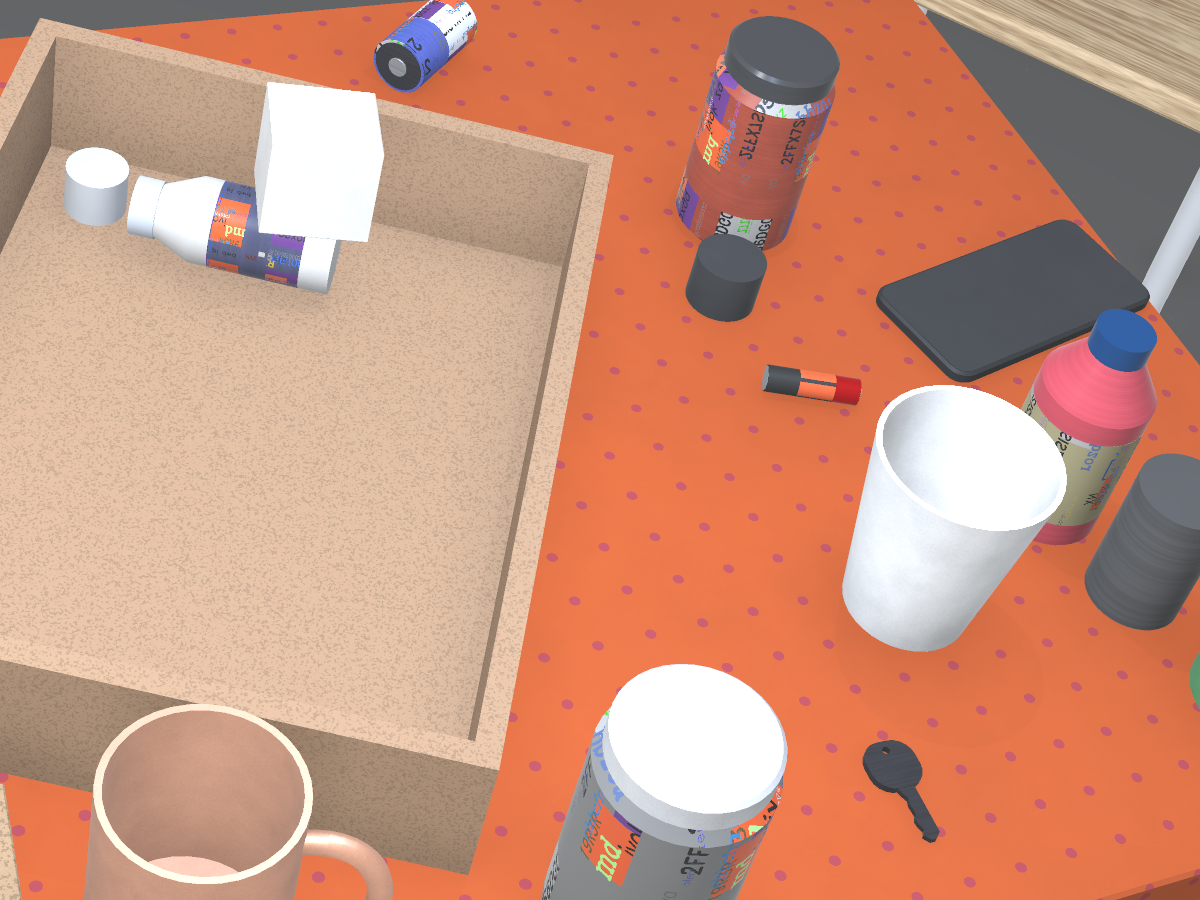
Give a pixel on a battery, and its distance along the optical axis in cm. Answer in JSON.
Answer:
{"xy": [811, 385], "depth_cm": 121.5}

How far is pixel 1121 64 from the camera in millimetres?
2134

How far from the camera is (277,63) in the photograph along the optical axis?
1327 millimetres

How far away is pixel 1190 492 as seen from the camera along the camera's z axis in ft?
3.68

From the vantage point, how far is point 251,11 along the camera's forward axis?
2682mm

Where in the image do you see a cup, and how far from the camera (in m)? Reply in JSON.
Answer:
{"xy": [964, 475], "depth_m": 1.124}

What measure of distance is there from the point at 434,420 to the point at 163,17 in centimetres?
161.4

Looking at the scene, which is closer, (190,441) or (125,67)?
(190,441)

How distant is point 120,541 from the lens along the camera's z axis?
1.06 metres

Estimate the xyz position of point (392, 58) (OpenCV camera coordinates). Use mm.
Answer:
(-117, -220, 1318)

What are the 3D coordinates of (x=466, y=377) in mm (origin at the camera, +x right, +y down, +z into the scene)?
(-67, -36, 1180)

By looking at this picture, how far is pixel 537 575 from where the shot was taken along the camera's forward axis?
1.10 metres

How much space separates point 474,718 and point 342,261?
31.6 centimetres

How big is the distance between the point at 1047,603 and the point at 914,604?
0.10m

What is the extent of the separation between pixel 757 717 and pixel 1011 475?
0.851 ft

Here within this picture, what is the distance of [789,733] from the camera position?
106.8cm

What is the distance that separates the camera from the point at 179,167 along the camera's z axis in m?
1.24

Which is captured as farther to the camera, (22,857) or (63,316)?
(63,316)

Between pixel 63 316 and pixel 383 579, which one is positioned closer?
pixel 383 579
